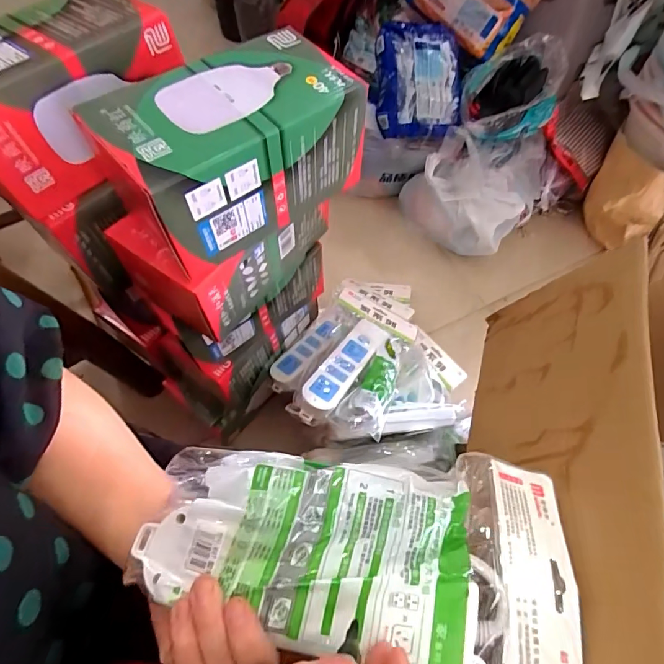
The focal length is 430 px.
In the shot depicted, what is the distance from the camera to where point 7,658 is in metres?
0.251

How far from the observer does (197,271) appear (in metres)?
0.412

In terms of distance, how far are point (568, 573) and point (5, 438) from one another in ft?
1.228

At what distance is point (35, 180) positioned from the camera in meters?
0.435

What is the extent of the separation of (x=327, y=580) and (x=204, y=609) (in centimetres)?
6.8

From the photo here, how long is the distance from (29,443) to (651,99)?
3.448ft

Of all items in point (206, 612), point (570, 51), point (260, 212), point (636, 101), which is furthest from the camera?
point (570, 51)

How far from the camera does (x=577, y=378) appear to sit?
369 millimetres

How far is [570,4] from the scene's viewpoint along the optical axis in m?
0.858

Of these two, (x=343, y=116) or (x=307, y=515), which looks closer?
(x=307, y=515)

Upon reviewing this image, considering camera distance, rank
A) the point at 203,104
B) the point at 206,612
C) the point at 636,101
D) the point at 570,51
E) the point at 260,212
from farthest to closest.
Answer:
the point at 570,51
the point at 636,101
the point at 260,212
the point at 203,104
the point at 206,612

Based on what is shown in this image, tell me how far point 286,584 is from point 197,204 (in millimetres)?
276

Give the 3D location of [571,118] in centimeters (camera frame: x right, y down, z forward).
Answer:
(60.9, -54.5, 99.7)

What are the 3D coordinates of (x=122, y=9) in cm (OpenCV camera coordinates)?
(-20.5, -32.0, 42.7)

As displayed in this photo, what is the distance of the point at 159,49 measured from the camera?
0.445 m

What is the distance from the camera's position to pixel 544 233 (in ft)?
3.462

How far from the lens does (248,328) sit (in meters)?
0.616

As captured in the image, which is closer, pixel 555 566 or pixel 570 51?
pixel 555 566

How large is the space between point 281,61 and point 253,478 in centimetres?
35.7

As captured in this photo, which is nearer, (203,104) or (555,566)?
(555,566)

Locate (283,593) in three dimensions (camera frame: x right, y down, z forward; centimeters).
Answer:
(-2.6, 15.1, 27.0)

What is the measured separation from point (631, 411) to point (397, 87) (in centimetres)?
78.9

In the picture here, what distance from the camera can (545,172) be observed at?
99.9 cm
